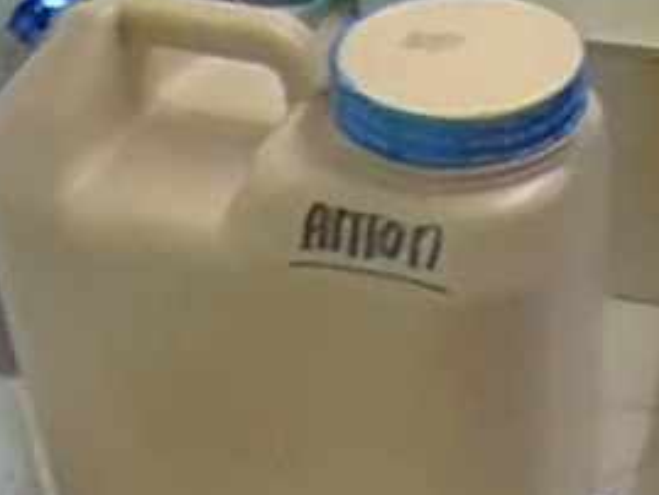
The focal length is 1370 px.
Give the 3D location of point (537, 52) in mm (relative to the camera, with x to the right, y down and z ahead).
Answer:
(100, -94, 649)

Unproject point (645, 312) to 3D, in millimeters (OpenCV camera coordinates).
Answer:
(385, 79, 1656)

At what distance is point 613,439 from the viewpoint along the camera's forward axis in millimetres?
1451

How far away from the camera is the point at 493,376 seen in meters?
0.649

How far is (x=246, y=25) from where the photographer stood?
0.668 meters

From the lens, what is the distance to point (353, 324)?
0.655m

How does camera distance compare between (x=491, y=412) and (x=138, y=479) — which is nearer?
(x=491, y=412)

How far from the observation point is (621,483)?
57.89 inches

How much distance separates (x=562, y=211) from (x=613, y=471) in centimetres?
89.0

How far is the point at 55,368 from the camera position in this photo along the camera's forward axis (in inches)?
31.29

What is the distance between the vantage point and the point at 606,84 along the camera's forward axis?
61.11 inches

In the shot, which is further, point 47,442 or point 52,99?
point 47,442

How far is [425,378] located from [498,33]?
0.170 metres

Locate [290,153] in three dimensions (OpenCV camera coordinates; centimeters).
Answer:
(-1.9, -4.6, 66.4)

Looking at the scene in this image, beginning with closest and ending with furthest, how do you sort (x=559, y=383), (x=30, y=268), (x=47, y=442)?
(x=559, y=383) → (x=30, y=268) → (x=47, y=442)

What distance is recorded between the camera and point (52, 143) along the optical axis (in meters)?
0.687

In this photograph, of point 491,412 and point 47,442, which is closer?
point 491,412

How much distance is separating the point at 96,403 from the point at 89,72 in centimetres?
20.5

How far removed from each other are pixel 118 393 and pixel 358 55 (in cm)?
26.4

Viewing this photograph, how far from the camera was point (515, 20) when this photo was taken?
652 millimetres

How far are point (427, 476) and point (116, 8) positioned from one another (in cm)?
28.7

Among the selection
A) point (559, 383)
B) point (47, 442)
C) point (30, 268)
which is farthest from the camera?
point (47, 442)

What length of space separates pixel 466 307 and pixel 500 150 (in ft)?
0.241
